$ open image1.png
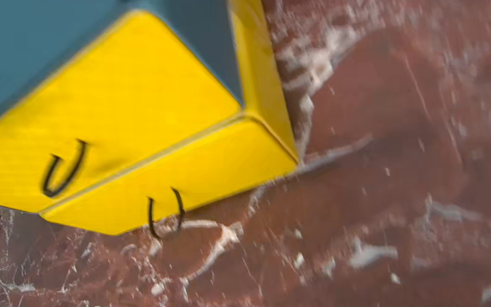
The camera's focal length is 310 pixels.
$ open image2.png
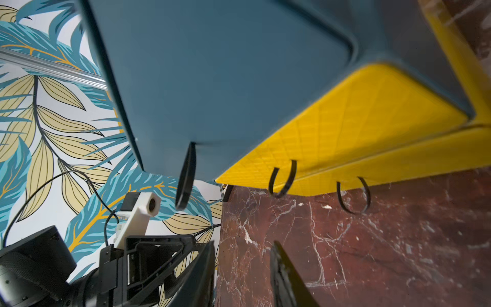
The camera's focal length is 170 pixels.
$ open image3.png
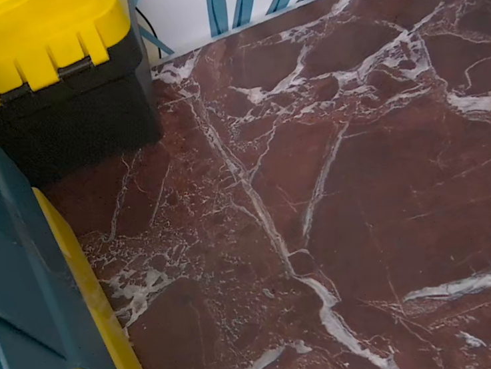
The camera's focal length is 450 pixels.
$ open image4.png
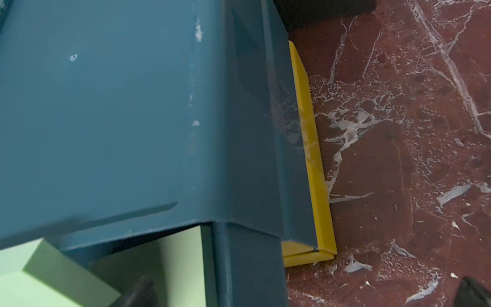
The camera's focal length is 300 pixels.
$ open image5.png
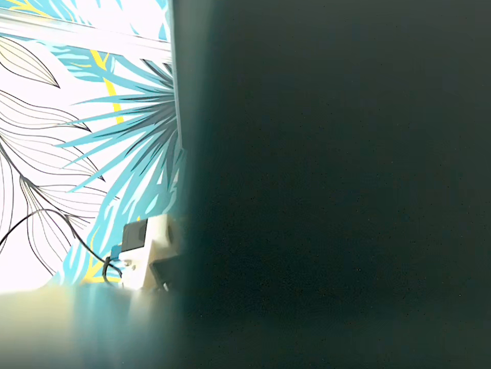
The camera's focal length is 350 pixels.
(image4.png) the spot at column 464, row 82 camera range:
29 cm
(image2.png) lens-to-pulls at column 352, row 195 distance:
20 cm
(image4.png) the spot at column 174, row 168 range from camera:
13 cm
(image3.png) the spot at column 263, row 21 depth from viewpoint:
54 cm
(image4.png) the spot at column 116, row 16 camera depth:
19 cm
